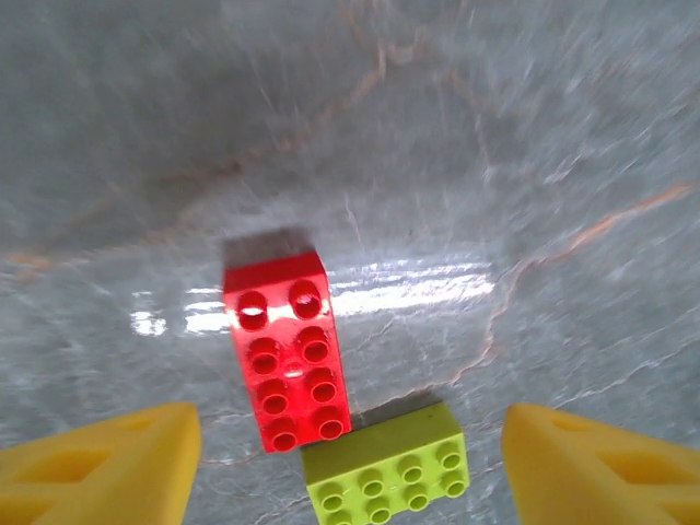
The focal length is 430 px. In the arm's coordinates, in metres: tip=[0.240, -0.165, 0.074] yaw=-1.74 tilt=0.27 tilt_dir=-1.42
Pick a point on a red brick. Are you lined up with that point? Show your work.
Red brick: pixel (287, 350)
Where the gripper would land: (315, 328)
Gap right in the picture ≈ -0.009 m
Gap up in the picture ≈ -0.008 m
Picture right, in the arm's axes = (cos(yaw), sin(yaw)) = (cos(-1.74), sin(-1.74)) = (-0.168, -0.986)
Picture up, in the arm's axes = (-sin(yaw), cos(yaw)) = (0.986, -0.168)
Move = gap right × picture right + gap up × picture up = -0.009 × (-0.168, -0.986) + (-0.008) × (0.986, -0.168) = (-0.006, 0.010) m
New position = tip + move = (0.240, -0.165) + (-0.006, 0.010) = (0.234, -0.155) m
Distance to move = √((-0.006)² + 0.010²) = 0.012 m
Lined up (within 0.02 m)? 0.012 < 0.02, so yes
